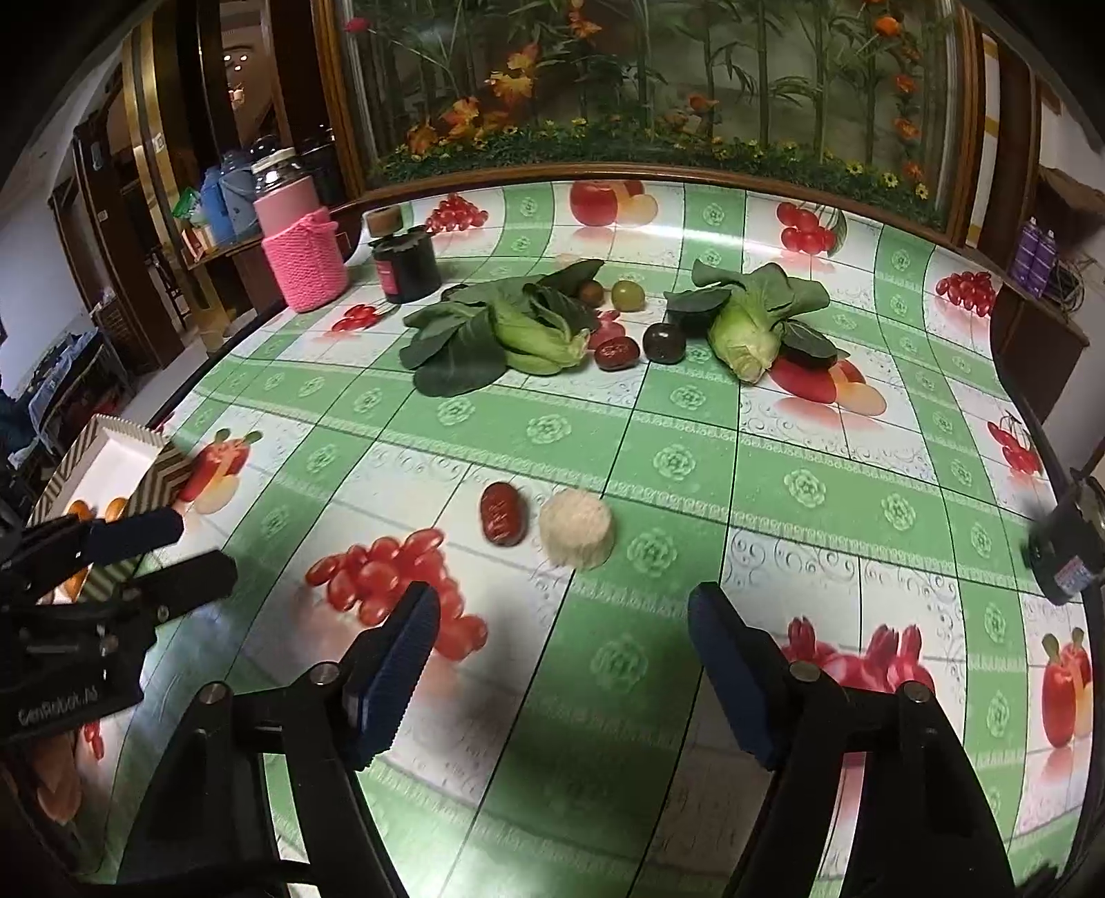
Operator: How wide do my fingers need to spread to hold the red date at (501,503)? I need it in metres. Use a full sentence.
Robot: For the red date at (501,503), the width is 0.018 metres.
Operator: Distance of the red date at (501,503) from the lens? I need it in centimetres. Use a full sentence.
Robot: The red date at (501,503) appears at a camera distance of 17.4 centimetres.
